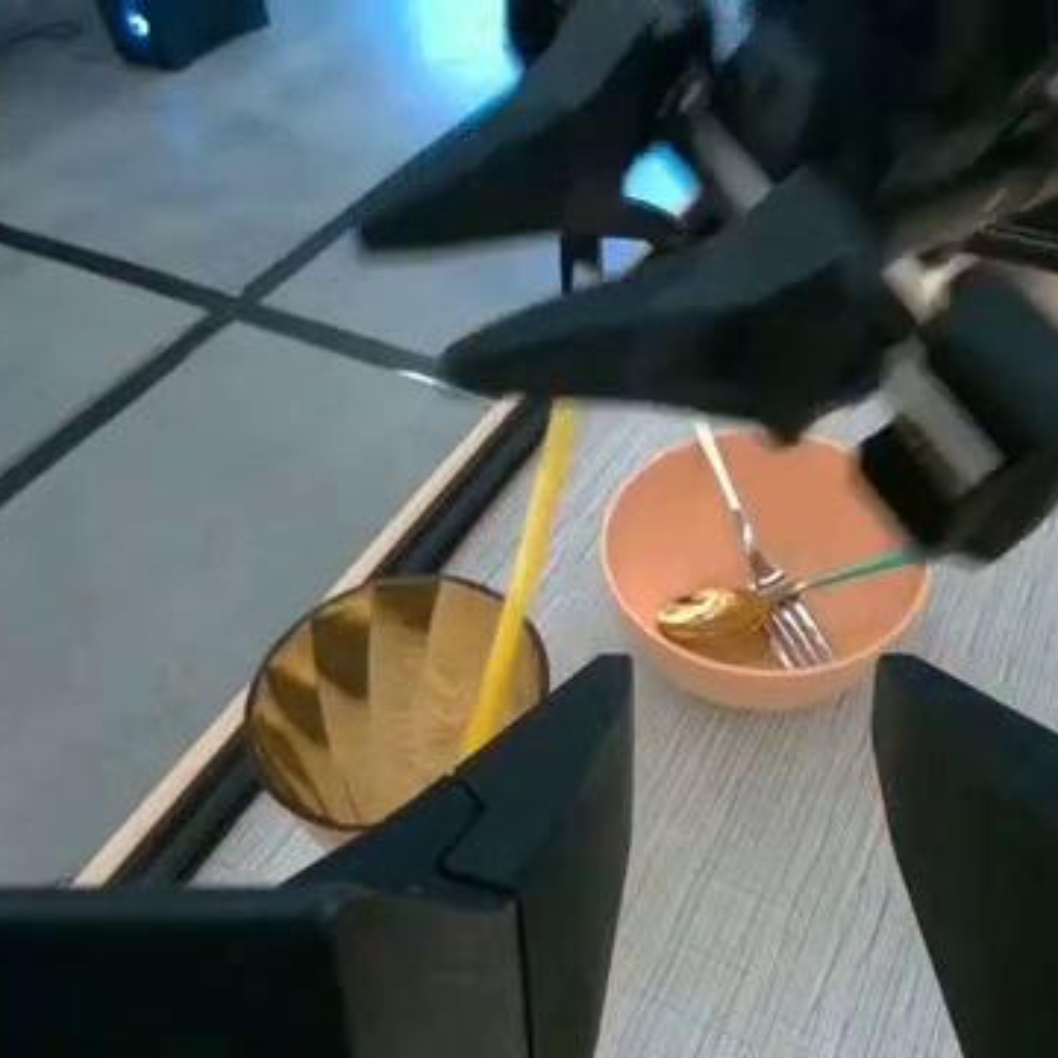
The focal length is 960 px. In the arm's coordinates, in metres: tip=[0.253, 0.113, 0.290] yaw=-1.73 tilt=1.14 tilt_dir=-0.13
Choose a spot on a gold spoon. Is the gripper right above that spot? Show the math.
Gold spoon: pixel (706, 612)
Spot straight below the gripper: below the picture
Error right in the picture ≈ -0.012 m
Error up in the picture ≈ 0.236 m
Picture right, in the arm's axes = (cos(yaw), sin(yaw)) = (cos(-1.73), sin(-1.73)) = (-0.159, -0.987)
Picture up, in the arm's axes = (-sin(yaw), cos(yaw)) = (0.987, -0.159)
Move = error right * picture right + error up * picture up = -0.012 * (-0.159, -0.987) + 0.236 * (0.987, -0.159) = (0.235, -0.026) m
Goal = tip + move = (0.253, 0.113) + (0.235, -0.026) = (0.488, 0.087) m
Distance to move = sqrt(0.235^2 + (-0.026)^2) = 0.236 m
Lined up (within 0.02 m)? 0.236 >= 0.02, so no
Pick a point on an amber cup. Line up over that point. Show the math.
Amber cup: pixel (377, 700)
Spot straight below the gripper: below the picture
Error right in the picture ≈ -0.115 m
Error up in the picture ≈ 0.115 m
Picture right, in the arm's axes = (cos(yaw), sin(yaw)) = (cos(-1.73), sin(-1.73)) = (-0.159, -0.987)
Picture up, in the arm's axes = (-sin(yaw), cos(yaw)) = (0.987, -0.159)
Move = error right * picture right + error up * picture up = -0.115 * (-0.159, -0.987) + 0.115 * (0.987, -0.159) = (0.132, 0.095) m
Goal = tip + move = (0.253, 0.113) + (0.132, 0.095) = (0.385, 0.208) m
Distance to move = sqrt(0.132^2 + 0.095^2) = 0.163 m
Already lined up (within 0.02 m)? 0.163 >= 0.02, so no
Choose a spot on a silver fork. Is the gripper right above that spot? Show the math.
Silver fork: pixel (762, 574)
Spot straight below the gripper: below the picture
Error right in the picture ≈ 0.017 m
Error up in the picture ≈ 0.257 m
Picture right, in the arm's axes = (cos(yaw), sin(yaw)) = (cos(-1.73), sin(-1.73)) = (-0.159, -0.987)
Picture up, in the arm's axes = (-sin(yaw), cos(yaw)) = (0.987, -0.159)
Move = error right * picture right + error up * picture up = 0.017 * (-0.159, -0.987) + 0.257 * (0.987, -0.159) = (0.251, -0.058) m
Goal = tip + move = (0.253, 0.113) + (0.251, -0.058) = (0.504, 0.055) m
Distance to move = sqrt(0.251^2 + (-0.058)^2) = 0.258 m
Lined up (within 0.02 m)? 0.258 >= 0.02, so no
